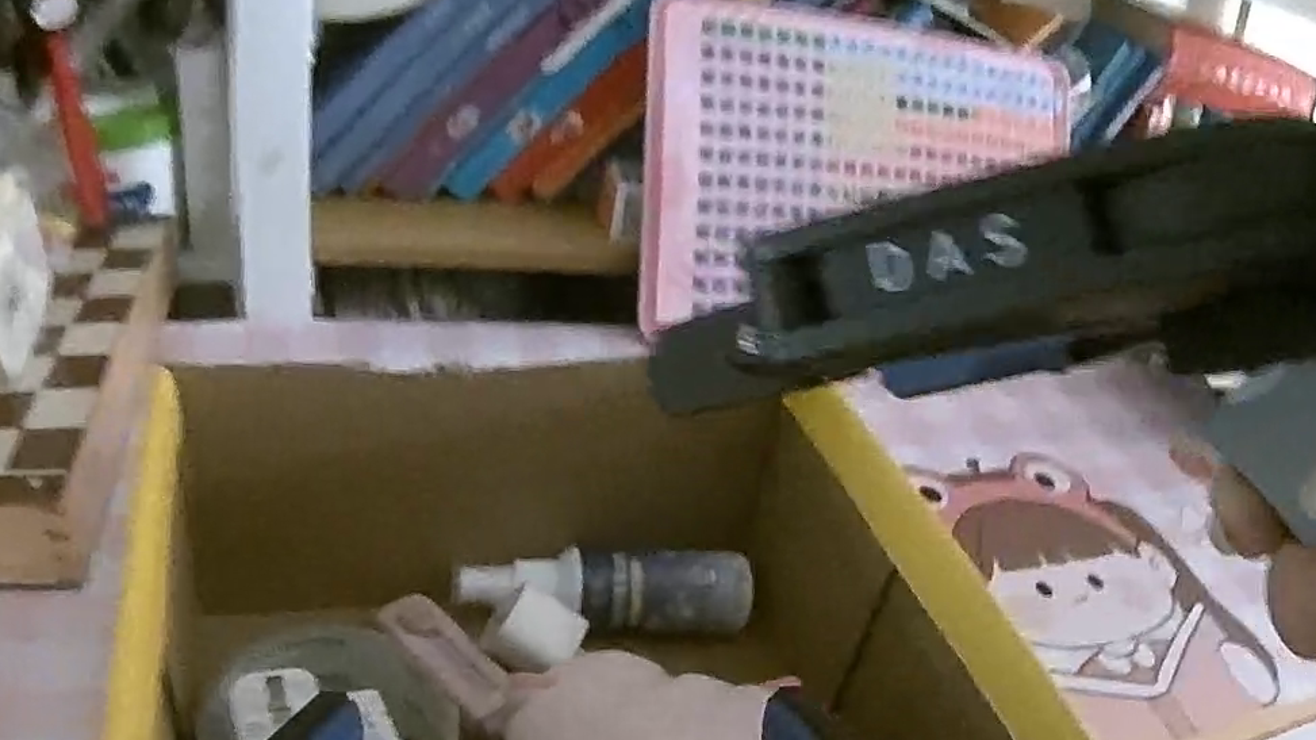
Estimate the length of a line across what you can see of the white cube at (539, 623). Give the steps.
Actual size ≈ 3.0 cm
Endpoints: (511, 668), (555, 599)
Size in the image = √((555 − 511)² + (668 − 599)²) = 82 px
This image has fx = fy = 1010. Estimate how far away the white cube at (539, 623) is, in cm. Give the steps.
Depth = focal length × actual size ÷ size in the image = 1010 × 3.0 ÷ 82 = 37.0 cm
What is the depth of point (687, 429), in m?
0.38
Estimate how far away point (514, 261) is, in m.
0.61
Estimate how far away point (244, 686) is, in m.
0.30
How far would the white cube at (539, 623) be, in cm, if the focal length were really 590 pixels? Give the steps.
Depth = focal length × actual size ÷ size in the image = 590 × 3.0 ÷ 82 = 21.6 cm
